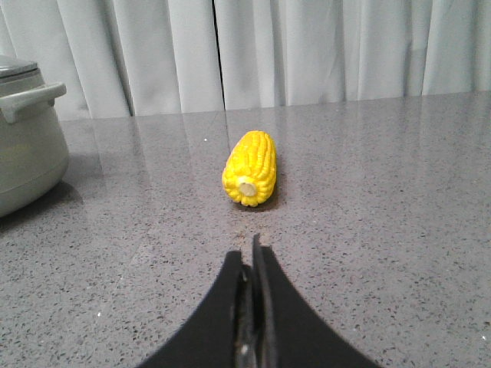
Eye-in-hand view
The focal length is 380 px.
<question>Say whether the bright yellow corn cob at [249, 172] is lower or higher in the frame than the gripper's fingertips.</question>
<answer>higher</answer>
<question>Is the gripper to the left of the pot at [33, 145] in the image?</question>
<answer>no</answer>
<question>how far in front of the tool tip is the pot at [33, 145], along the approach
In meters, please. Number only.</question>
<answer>0.267</answer>
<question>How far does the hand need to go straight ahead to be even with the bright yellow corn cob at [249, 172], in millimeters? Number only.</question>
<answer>227</answer>
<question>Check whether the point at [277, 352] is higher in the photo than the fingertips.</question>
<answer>no</answer>
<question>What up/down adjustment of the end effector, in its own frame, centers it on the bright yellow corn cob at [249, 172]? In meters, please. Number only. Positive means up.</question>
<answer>-0.048</answer>
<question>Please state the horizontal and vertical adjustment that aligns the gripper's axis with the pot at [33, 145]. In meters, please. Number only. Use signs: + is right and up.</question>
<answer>(-0.214, -0.035)</answer>
